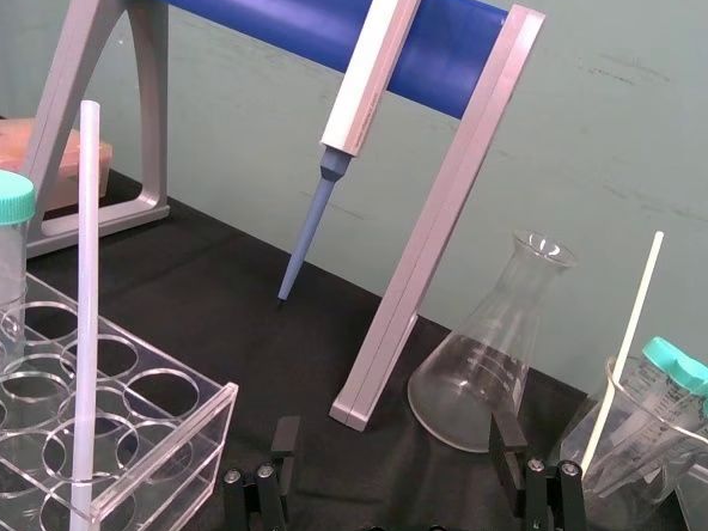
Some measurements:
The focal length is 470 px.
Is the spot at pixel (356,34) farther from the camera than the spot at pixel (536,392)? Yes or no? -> no
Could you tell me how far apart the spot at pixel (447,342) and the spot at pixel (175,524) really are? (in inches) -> Just about 7.7 inches.
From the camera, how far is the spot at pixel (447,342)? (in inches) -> The depth is 13.0 inches.
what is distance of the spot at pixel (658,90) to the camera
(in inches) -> Estimated at 21.7 inches.
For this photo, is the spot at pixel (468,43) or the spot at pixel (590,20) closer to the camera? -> The spot at pixel (468,43) is the nearer one.
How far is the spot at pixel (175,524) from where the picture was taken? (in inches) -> Estimated at 8.7 inches.
